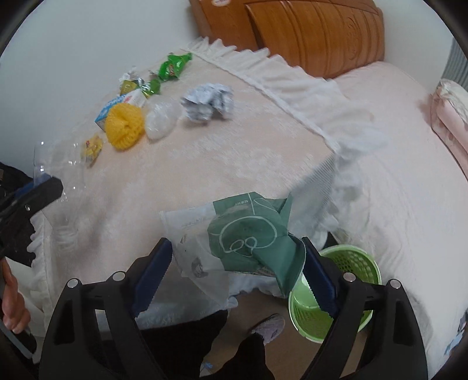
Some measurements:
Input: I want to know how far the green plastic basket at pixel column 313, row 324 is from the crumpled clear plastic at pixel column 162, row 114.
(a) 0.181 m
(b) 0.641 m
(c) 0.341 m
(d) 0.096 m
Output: b
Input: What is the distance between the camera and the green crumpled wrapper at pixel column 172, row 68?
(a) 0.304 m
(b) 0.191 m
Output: a
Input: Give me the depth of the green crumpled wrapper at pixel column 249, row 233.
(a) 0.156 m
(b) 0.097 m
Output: b
